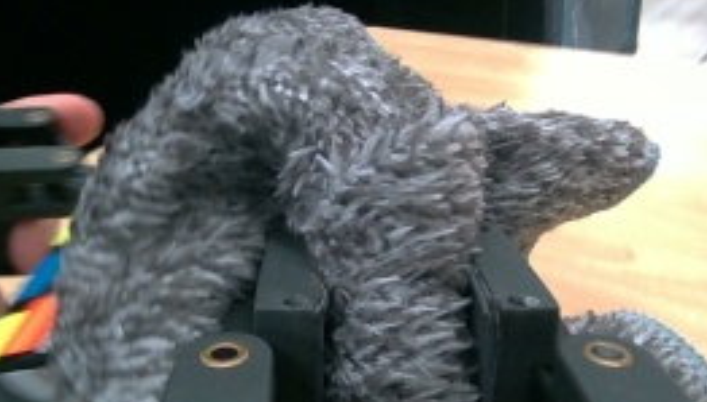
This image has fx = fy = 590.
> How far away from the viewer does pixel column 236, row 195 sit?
8.9 centimeters
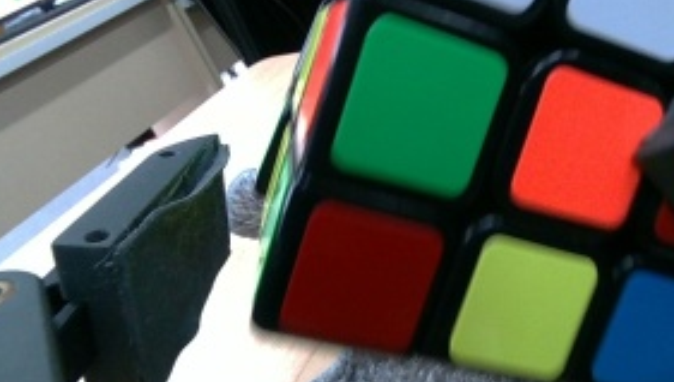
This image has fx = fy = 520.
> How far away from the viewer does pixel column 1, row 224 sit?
146.5 centimeters
